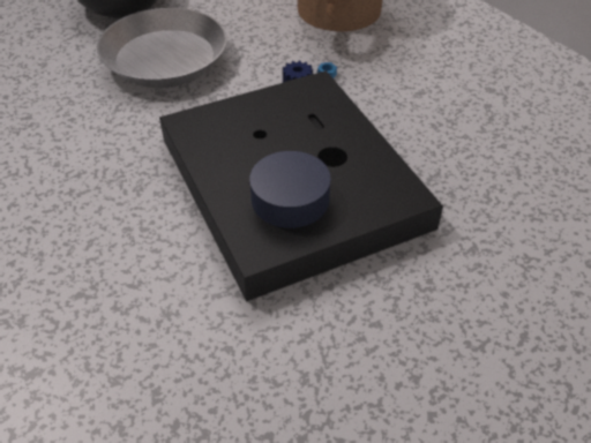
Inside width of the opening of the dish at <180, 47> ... 9 cm
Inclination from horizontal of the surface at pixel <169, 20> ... 52°
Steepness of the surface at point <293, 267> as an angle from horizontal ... 89°
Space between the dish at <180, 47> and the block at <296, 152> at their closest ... 4 cm
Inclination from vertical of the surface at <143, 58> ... 90°
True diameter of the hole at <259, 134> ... 1 cm
